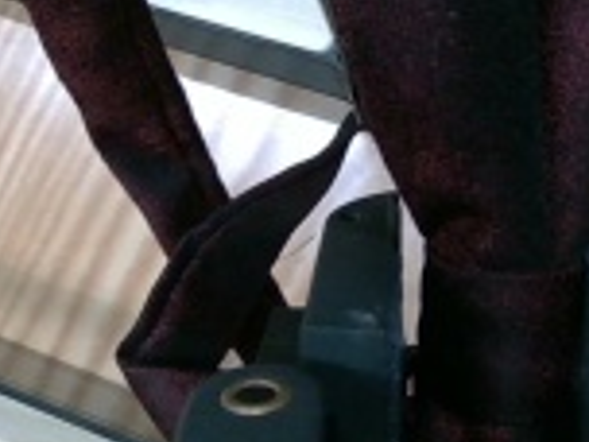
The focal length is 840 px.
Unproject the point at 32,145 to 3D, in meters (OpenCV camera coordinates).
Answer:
(-0.069, -0.020, 0.235)

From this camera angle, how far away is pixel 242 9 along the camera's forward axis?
9.67 inches

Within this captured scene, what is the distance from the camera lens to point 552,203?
87 mm

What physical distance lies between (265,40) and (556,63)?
0.142 meters

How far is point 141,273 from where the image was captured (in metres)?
0.217

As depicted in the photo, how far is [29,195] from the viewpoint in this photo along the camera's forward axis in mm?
230

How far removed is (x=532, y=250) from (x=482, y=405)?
18 mm

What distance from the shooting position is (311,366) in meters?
0.078

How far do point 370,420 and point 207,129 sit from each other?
0.156m

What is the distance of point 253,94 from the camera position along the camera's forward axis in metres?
0.225

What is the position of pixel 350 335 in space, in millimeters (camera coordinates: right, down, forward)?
(5, 10, 76)

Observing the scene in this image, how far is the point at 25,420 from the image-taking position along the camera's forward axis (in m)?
0.219

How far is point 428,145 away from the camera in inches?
3.43
